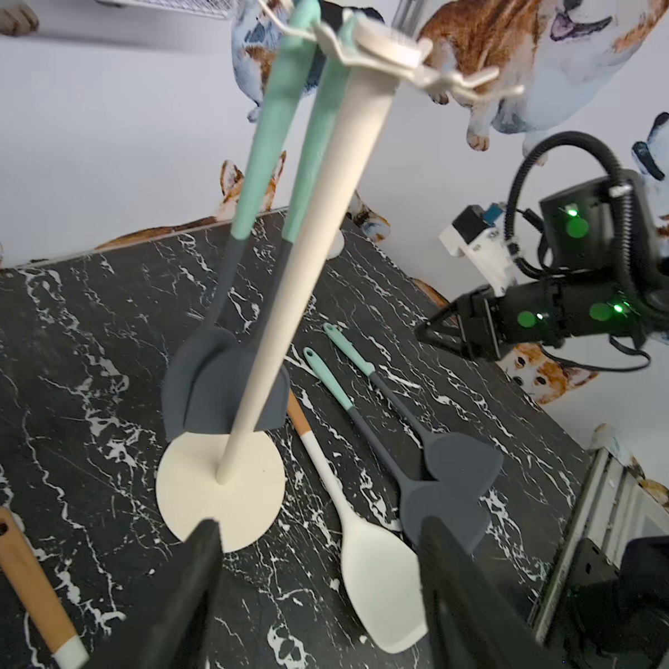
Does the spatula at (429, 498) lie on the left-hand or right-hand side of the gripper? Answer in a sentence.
Relative to the gripper, the spatula at (429, 498) is on the right.
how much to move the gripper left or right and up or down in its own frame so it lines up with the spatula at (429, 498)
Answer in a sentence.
The gripper should go 0.137 m to the right and 0.314 m down.
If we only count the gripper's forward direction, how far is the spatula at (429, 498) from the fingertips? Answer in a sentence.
The approach-axis offset between the TCP and the spatula at (429, 498) is 0.274 m.
